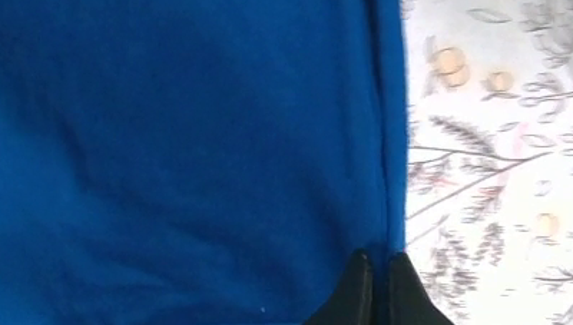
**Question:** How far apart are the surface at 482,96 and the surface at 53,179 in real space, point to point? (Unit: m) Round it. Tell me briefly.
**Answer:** The surface at 482,96 and the surface at 53,179 sit about 0.14 m from each other.

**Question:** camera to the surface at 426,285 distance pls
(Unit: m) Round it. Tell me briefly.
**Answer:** Measured from the camera, the surface at 426,285 is 0.21 m away.

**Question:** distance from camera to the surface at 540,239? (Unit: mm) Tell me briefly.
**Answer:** The distance from the camera to the surface at 540,239 is 212 mm.

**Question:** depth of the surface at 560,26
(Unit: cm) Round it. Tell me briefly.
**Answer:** The z-distance from the camera to the surface at 560,26 is 21 cm.

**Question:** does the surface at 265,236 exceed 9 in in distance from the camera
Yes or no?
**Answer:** No.

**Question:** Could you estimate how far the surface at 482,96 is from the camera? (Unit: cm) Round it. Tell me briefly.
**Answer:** Looking through the camera, the surface at 482,96 is about 21 cm away.

